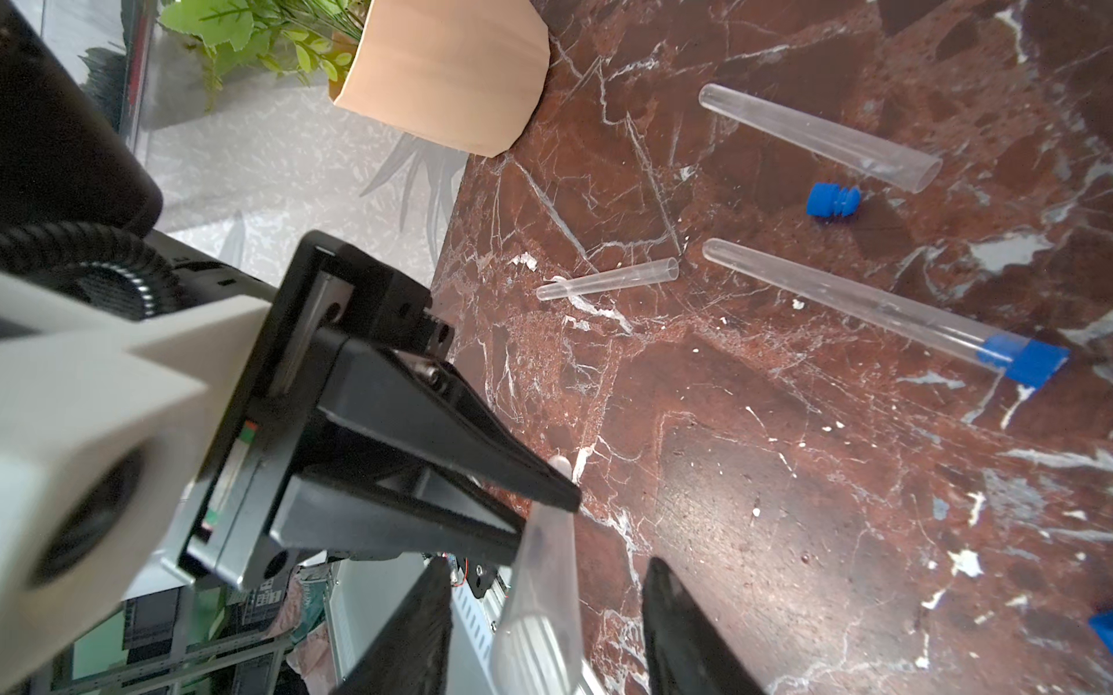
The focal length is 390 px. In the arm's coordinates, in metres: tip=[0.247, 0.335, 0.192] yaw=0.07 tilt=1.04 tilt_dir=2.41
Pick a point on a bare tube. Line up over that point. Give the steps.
Bare tube: pixel (879, 157)
Where the gripper would land: (804, 500)
Gap right in the image: about 0.054 m
Gap up in the image: about 0.158 m
Image right, in the arm's axes = (cos(yaw), sin(yaw)) = (cos(0.07), sin(0.07)) = (0.998, 0.070)
Image up, in the arm's axes = (-sin(yaw), cos(yaw)) = (-0.070, 0.998)
Move = gap right * image right + gap up * image up = 0.054 * (0.998, 0.070) + 0.158 * (-0.070, 0.998) = (0.043, 0.161) m
Target = tip + move = (0.247, 0.335) + (0.043, 0.161) = (0.290, 0.496) m
Distance to move = sqrt(0.043^2 + 0.161^2) = 0.167 m
Lined up before the move (within 0.02 m)? 0.167 >= 0.02, so no
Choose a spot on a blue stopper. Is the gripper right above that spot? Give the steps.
Blue stopper: pixel (832, 201)
Where the gripper would land: (804, 500)
Gap right in the image: about 0.034 m
Gap up in the image: about 0.144 m
Image right, in the arm's axes = (cos(yaw), sin(yaw)) = (cos(0.07), sin(0.07)) = (0.998, 0.070)
Image up, in the arm's axes = (-sin(yaw), cos(yaw)) = (-0.070, 0.998)
Move = gap right * image right + gap up * image up = 0.034 * (0.998, 0.070) + 0.144 * (-0.070, 0.998) = (0.024, 0.146) m
Target = tip + move = (0.247, 0.335) + (0.024, 0.146) = (0.271, 0.481) m
Distance to move = sqrt(0.024^2 + 0.146^2) = 0.148 m
Lined up (within 0.02 m)? 0.148 >= 0.02, so no
